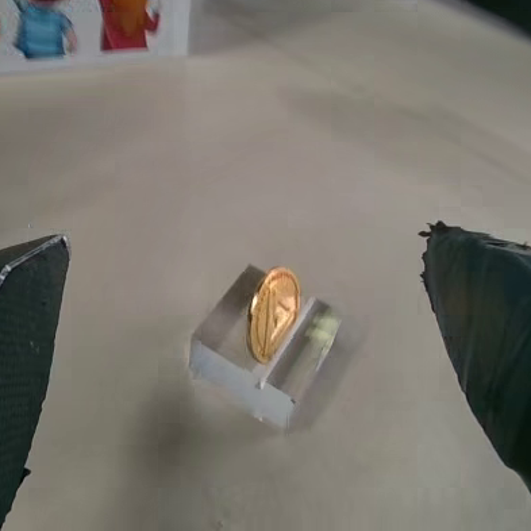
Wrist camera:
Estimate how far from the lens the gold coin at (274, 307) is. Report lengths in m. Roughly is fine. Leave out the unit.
0.14
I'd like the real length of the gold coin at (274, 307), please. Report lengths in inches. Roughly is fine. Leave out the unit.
1
